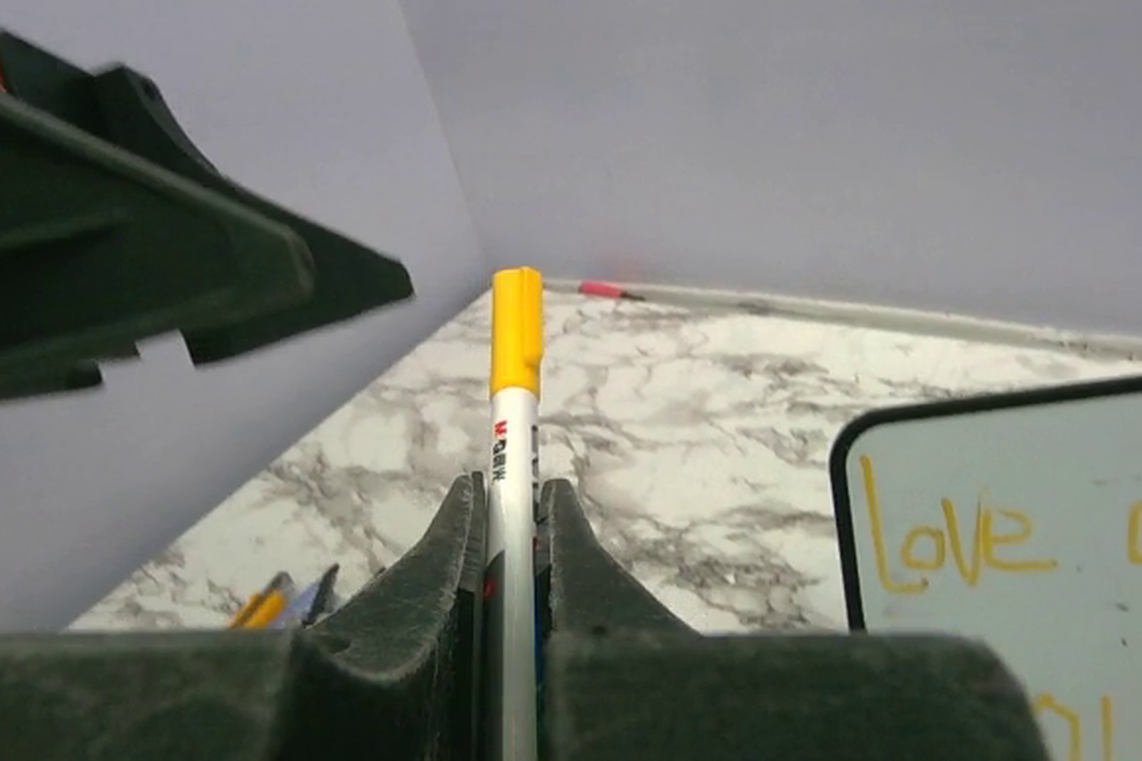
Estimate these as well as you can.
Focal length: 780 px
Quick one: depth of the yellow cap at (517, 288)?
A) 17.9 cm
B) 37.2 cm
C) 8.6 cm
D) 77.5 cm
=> A
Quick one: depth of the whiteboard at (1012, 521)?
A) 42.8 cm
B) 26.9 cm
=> B
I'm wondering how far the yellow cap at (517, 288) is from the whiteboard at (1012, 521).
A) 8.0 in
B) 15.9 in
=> A
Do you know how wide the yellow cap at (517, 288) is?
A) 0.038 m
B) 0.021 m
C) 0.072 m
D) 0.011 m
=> D
